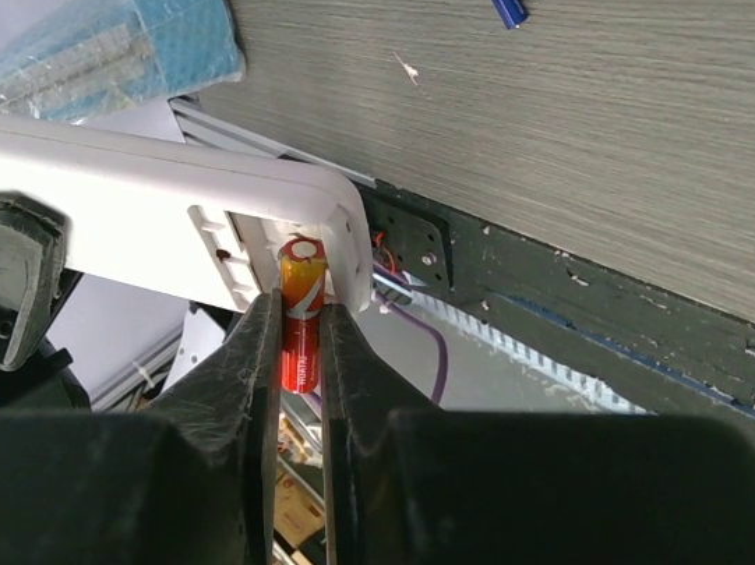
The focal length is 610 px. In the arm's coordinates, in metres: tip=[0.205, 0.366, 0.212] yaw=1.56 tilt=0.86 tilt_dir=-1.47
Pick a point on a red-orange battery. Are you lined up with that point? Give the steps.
Red-orange battery: at (300, 255)
Spot straight below the gripper: (706, 7)
Error right in the picture ≈ -0.001 m
Error up in the picture ≈ 0.022 m (measured parallel to the ground, though from here the point appears below the landing spot)
Picture right, in the arm's axes = (cos(yaw), sin(yaw)) = (cos(1.56), sin(1.56)) = (0.011, 1.000)
Picture up, in the arm's axes = (-sin(yaw), cos(yaw)) = (-1.000, 0.011)
Move = error right × picture right + error up × picture up = -0.001 × (0.011, 1.000) + 0.022 × (-1.000, 0.011) = (-0.022, -0.001) m
Goal = tip + move = (0.205, 0.366) + (-0.022, -0.001) = (0.183, 0.365) m
Distance to move = √((-0.022)² + (-0.001)²) = 0.022 m
Lined up (within 0.02 m)? 0.022 ≥ 0.02, so no
